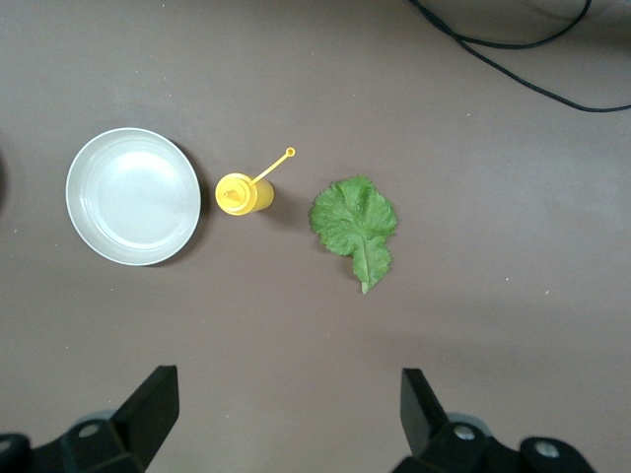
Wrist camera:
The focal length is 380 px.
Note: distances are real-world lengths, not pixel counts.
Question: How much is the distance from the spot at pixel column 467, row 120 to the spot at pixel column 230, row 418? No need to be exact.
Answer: roughly 58 cm

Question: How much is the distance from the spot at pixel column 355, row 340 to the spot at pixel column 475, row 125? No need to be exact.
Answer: roughly 36 cm

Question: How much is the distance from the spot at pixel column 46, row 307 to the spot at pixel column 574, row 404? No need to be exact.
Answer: roughly 84 cm

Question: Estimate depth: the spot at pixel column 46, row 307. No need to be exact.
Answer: 60 cm or so.

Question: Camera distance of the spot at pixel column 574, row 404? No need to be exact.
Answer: 59 cm or so.

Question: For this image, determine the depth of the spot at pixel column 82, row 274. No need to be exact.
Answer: Approximately 59 cm.

